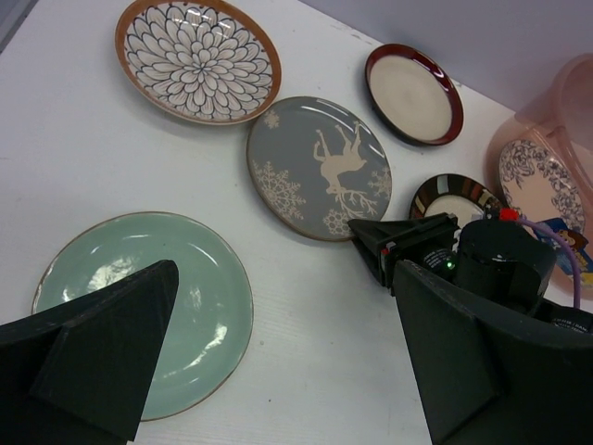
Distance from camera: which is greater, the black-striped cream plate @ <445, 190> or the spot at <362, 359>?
It's the black-striped cream plate @ <445, 190>.

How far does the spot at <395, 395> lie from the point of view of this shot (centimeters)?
The depth is 43.1 centimeters.

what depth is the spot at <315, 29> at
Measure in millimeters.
The spot at <315, 29> sits about 586 millimeters away.

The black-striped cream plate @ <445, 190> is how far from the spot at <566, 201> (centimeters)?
Just about 30.6 centimeters.

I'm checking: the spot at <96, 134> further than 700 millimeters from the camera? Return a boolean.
False

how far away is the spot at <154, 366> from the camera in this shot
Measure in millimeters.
The spot at <154, 366> sits about 127 millimeters away.

